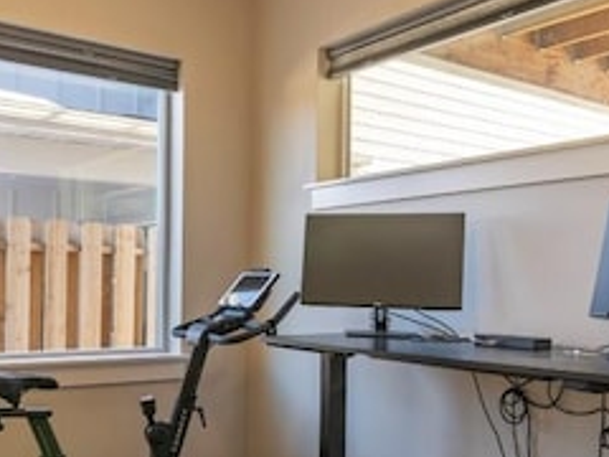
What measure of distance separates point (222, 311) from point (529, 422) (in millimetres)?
1081

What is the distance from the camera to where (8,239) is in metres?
2.93

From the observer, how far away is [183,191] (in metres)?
3.34

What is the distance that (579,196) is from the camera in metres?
2.22

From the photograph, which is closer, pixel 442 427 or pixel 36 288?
pixel 442 427

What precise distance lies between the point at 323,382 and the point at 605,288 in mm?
986

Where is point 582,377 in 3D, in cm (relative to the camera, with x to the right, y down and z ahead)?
(56, 31, 150)

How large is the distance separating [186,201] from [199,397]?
2.91ft

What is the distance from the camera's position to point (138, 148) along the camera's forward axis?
3410mm

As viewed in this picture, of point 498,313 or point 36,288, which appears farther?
point 36,288

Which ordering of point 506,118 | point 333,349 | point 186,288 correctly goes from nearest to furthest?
point 333,349 → point 506,118 → point 186,288

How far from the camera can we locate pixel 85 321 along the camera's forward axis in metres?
3.12

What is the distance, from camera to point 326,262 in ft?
8.86

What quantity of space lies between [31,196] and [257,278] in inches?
41.4

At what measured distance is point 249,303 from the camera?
256 centimetres

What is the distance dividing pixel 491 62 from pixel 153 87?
4.74 ft

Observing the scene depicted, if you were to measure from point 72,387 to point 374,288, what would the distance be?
1328 mm

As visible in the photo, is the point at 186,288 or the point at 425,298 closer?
the point at 425,298

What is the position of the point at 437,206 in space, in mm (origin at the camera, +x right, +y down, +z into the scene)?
(457, -60, 2650)

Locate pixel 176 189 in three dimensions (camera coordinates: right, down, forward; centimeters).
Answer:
(-58, -16, 337)

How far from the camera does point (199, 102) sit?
3.43 metres

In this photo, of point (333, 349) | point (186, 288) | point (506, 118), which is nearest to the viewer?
point (333, 349)

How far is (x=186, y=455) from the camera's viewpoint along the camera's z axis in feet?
10.6
